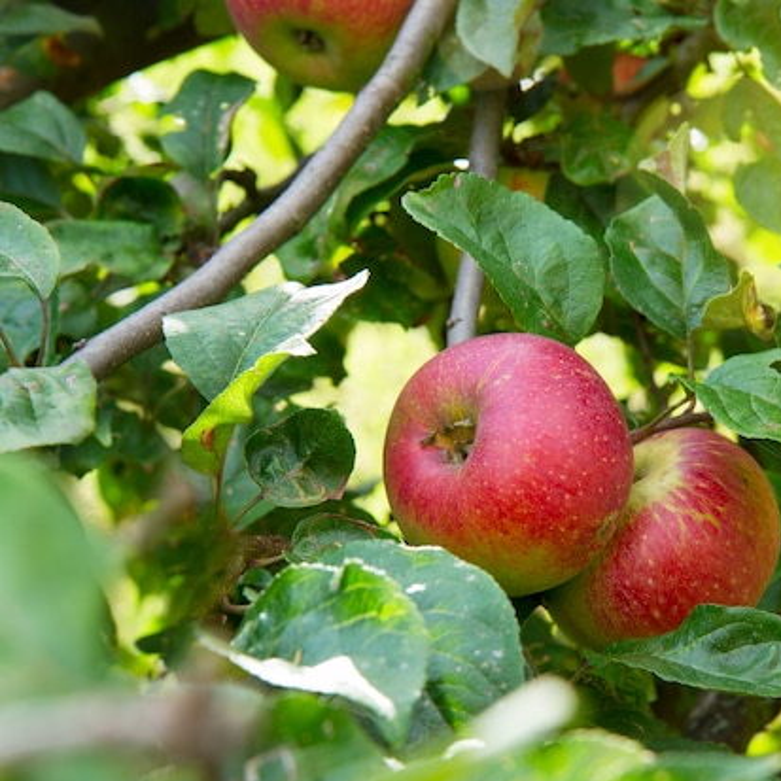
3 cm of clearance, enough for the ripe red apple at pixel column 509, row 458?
No

